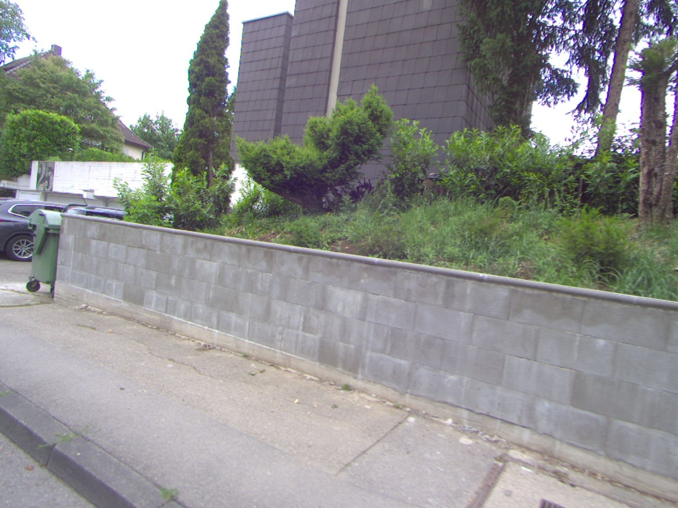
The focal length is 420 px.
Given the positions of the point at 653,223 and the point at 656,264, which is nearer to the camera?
the point at 656,264

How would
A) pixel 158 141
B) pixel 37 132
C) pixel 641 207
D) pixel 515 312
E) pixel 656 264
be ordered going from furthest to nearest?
pixel 158 141, pixel 37 132, pixel 641 207, pixel 656 264, pixel 515 312

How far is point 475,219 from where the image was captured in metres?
6.09

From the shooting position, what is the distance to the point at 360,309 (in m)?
3.90

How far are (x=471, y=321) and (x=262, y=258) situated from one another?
2354mm

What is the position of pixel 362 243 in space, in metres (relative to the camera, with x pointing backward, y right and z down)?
(-5.64, 0.32, -0.14)

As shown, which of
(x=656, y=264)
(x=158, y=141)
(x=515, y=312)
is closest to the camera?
(x=515, y=312)

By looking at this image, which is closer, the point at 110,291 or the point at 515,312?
the point at 515,312

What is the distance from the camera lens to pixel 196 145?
862 cm

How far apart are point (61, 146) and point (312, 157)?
19.4 metres

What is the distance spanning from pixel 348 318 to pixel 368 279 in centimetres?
42

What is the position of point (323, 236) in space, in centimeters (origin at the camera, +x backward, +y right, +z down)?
(-633, -23, -26)

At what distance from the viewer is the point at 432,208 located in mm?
6881

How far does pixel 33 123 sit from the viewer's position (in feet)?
66.3

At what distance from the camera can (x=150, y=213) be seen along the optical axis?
330 inches

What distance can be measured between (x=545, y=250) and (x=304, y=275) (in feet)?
9.49

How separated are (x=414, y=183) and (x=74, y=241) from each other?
221 inches

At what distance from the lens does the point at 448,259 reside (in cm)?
527

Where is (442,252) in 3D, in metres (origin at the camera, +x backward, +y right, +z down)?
(-5.50, 1.38, -0.02)

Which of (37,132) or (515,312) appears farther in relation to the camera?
(37,132)

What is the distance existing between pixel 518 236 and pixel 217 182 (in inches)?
212

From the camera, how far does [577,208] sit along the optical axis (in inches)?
270

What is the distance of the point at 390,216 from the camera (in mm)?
6502
